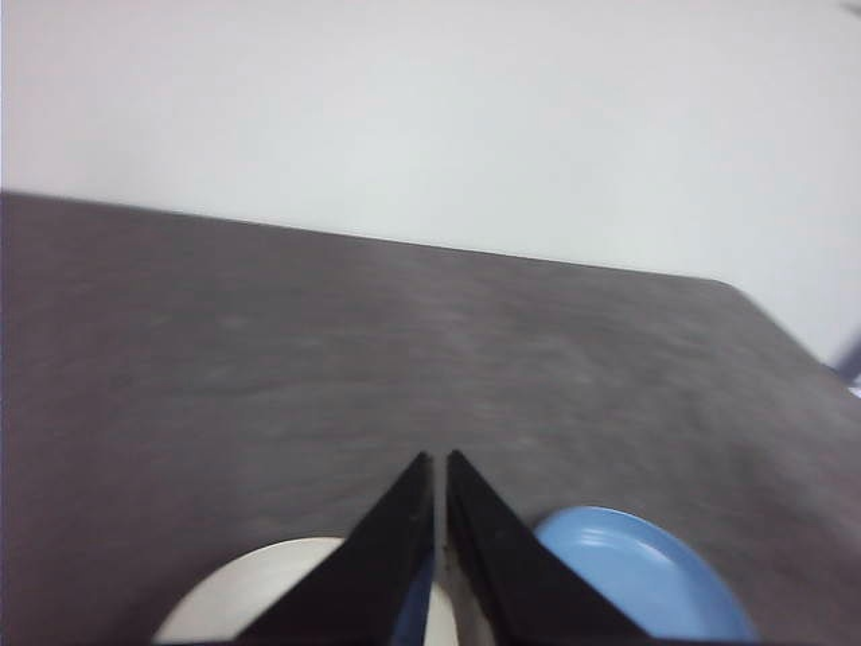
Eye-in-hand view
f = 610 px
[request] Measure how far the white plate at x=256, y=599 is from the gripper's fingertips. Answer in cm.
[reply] 33.6 cm.
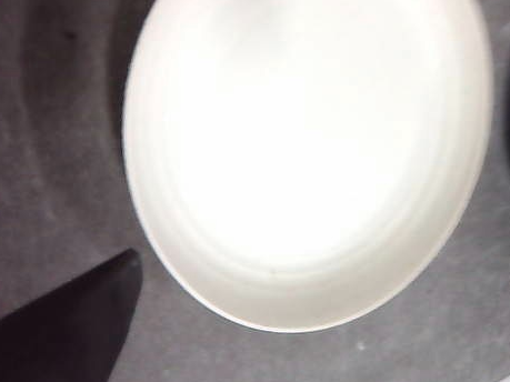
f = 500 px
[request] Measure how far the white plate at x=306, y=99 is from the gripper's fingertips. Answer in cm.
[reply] 13.9 cm.
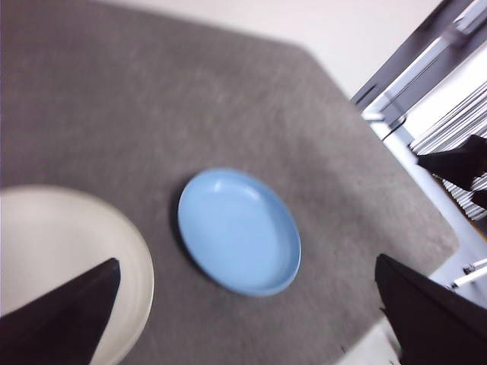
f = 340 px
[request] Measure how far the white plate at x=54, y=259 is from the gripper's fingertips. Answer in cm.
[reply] 31.3 cm.
